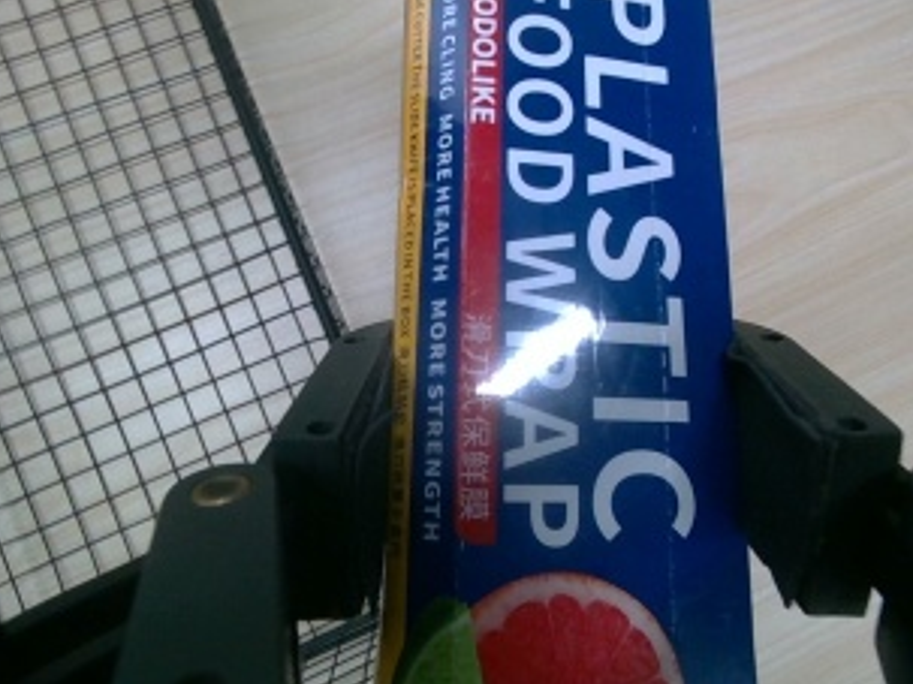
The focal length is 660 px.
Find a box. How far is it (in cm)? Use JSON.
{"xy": [567, 546], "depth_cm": 8.2}
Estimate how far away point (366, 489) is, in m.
0.08
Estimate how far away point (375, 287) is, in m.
0.26
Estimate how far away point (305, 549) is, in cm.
7.3
